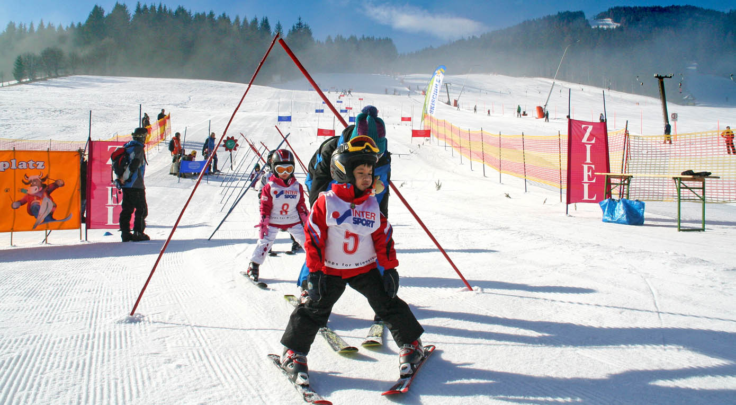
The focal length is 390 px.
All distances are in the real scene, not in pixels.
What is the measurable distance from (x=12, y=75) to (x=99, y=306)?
10524cm

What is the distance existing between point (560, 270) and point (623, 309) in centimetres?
125

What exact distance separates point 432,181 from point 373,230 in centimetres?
1377

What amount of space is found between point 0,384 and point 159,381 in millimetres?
873

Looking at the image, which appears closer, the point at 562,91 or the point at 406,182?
the point at 406,182

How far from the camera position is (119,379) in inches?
93.4

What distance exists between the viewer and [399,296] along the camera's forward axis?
157 inches

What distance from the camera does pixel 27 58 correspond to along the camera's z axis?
73.8 meters

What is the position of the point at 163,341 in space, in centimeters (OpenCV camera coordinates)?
(-152, 103, 291)

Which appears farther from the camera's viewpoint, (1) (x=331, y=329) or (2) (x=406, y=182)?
(2) (x=406, y=182)

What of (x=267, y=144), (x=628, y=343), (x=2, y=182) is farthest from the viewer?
(x=267, y=144)

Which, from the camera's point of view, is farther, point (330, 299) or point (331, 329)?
point (331, 329)

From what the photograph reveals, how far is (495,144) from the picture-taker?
64.4ft

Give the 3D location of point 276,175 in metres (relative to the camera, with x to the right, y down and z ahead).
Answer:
(-1.24, -0.36, 5.32)

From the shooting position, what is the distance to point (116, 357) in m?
2.66

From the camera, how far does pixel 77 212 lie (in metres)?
6.85

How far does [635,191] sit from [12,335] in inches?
567

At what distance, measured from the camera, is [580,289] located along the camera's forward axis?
13.0ft

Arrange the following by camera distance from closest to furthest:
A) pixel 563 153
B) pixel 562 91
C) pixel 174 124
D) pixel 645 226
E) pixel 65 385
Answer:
1. pixel 65 385
2. pixel 645 226
3. pixel 563 153
4. pixel 174 124
5. pixel 562 91

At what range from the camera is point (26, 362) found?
254 cm

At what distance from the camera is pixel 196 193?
1361 centimetres

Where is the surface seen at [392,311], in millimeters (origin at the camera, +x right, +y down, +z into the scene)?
(156, 706, 2537)

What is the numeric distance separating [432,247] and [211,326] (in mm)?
3801
